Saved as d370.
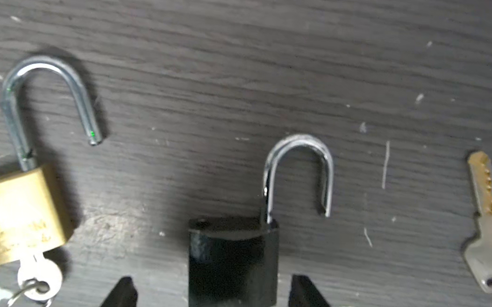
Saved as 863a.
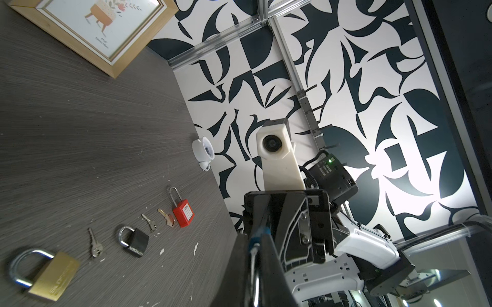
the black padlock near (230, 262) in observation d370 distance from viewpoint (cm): 11.0
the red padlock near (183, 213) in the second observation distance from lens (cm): 38.8
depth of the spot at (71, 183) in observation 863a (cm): 22.3
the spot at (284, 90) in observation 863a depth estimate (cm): 71.4
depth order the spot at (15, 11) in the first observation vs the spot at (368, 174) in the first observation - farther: spot at (368, 174) in the first observation
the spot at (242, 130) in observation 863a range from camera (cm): 74.0
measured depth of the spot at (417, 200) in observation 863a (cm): 69.2
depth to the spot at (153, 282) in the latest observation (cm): 28.1
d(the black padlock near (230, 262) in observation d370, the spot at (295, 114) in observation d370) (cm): 5.2
